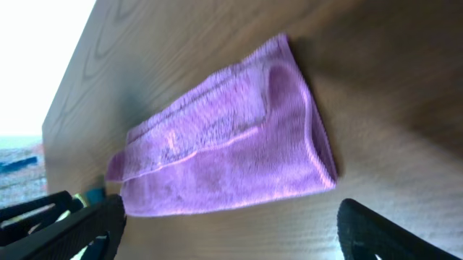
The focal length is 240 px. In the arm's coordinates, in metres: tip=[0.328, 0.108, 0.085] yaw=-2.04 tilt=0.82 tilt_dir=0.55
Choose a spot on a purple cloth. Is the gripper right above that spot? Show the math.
Purple cloth: pixel (230, 152)
Spot straight below the gripper: (318, 176)
Gap right in the picture ≈ -0.083 m
Gap up in the picture ≈ 0.009 m
Picture right, in the arm's axes = (cos(yaw), sin(yaw)) = (cos(-2.04), sin(-2.04)) = (-0.452, -0.892)
Picture up, in the arm's axes = (-sin(yaw), cos(yaw)) = (0.892, -0.452)
Move = gap right * picture right + gap up * picture up = -0.083 * (-0.452, -0.892) + 0.009 * (0.892, -0.452) = (0.046, 0.070) m
New position = tip + move = (0.328, 0.108) + (0.046, 0.070) = (0.374, 0.178) m
Length of the move = sqrt(0.046^2 + 0.070^2) = 0.084 m
Lined up (within 0.02 m)? 0.084 >= 0.02, so no
